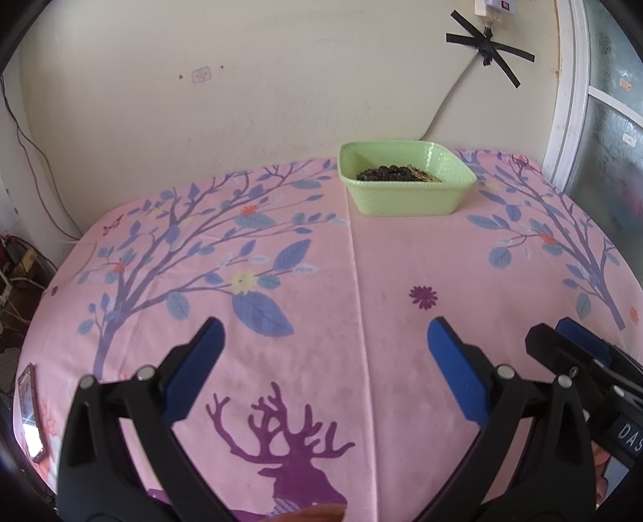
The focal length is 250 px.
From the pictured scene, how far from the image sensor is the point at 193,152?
394 mm

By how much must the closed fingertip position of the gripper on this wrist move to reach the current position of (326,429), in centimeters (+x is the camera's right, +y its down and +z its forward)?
(0.2, 8.5, 0.9)

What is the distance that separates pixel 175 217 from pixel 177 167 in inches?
4.85

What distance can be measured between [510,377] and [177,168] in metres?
0.544

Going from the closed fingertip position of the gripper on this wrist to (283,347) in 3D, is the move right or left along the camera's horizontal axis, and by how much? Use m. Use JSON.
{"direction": "left", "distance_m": 0.033}

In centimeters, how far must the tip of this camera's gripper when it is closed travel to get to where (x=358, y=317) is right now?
8.0

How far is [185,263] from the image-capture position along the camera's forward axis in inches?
10.77

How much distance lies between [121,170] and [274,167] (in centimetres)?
35.4

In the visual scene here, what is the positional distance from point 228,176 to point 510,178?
1.809 feet

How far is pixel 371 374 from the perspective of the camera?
0.166 metres

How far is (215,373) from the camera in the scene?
17.3cm

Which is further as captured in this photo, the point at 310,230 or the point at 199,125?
the point at 199,125

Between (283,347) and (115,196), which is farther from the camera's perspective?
(115,196)

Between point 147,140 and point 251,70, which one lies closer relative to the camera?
point 251,70

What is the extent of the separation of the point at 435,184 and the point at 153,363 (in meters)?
0.346

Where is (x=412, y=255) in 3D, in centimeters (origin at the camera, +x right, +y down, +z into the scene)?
(9.1, 0.1, 24.7)

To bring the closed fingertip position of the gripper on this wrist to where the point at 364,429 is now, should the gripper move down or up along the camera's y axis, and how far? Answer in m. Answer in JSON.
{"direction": "down", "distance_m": 0.084}

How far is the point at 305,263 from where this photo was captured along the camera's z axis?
255 mm

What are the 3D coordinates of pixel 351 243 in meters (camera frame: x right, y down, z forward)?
(0.029, -0.013, 0.268)

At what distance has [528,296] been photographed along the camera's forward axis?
187 mm

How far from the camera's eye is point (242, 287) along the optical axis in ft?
0.783

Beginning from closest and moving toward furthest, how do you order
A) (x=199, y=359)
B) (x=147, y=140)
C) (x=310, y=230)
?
1. (x=199, y=359)
2. (x=310, y=230)
3. (x=147, y=140)

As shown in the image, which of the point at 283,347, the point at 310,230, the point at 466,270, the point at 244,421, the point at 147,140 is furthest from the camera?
the point at 147,140

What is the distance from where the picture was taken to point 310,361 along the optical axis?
0.178 meters

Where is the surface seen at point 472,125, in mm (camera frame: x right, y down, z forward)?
(293, -257, 379)

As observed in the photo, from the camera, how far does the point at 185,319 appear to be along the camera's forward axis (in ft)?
0.704

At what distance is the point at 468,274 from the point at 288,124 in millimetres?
360
